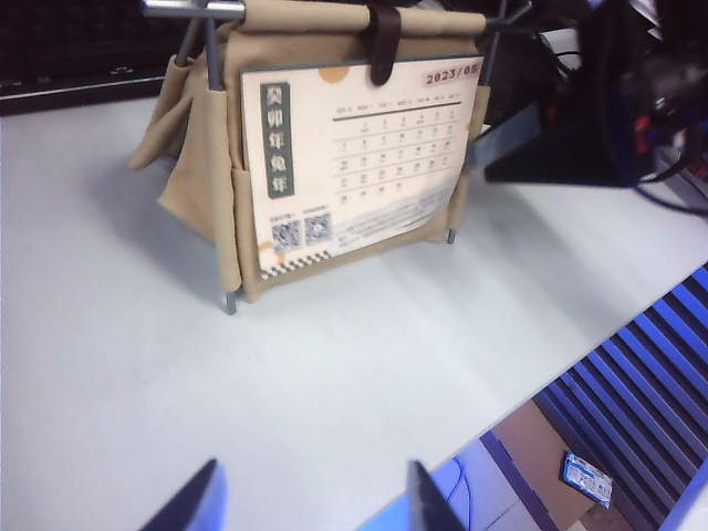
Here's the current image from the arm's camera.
Holding the gripper still, which way must the calendar located at 210,199 be shifted, left or right as the camera sees it, to end up at the gripper?
a: left b: right
Answer: b
If a tool sits on the right side of the calendar located at 210,199 in the camera's view and pushes it sideways, will the calendar located at 210,199 move away from the gripper?
a: yes b: no
Answer: a
